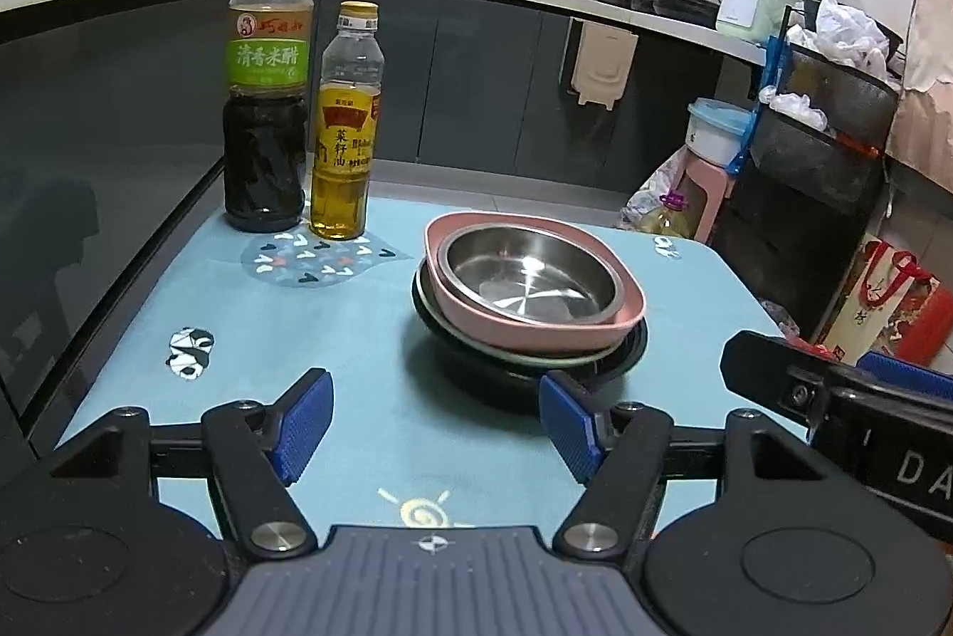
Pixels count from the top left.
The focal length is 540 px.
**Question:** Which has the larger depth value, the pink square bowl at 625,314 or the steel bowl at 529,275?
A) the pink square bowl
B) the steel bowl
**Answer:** B) the steel bowl

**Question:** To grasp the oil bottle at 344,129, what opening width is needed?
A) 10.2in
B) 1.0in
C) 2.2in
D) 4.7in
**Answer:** C) 2.2in

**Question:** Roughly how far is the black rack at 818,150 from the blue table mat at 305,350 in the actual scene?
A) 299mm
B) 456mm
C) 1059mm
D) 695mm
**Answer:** C) 1059mm

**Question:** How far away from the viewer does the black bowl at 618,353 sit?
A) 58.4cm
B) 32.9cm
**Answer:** B) 32.9cm

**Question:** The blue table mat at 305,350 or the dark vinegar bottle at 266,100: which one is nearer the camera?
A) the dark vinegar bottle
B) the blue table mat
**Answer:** B) the blue table mat

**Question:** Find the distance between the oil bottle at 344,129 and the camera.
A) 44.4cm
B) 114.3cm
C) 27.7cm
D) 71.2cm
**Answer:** A) 44.4cm

